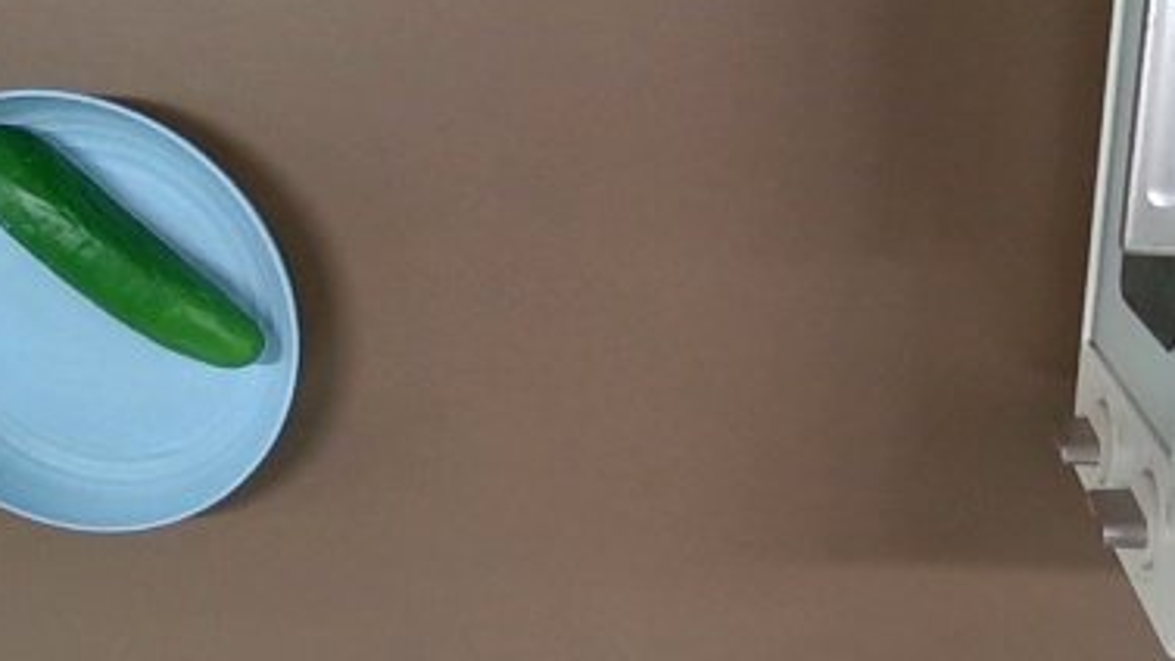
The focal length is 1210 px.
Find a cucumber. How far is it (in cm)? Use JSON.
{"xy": [32, 191], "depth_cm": 54.9}
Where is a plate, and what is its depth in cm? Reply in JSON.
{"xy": [60, 413], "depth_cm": 61.4}
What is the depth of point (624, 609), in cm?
64.6
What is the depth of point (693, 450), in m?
0.619
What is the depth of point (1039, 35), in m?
0.556
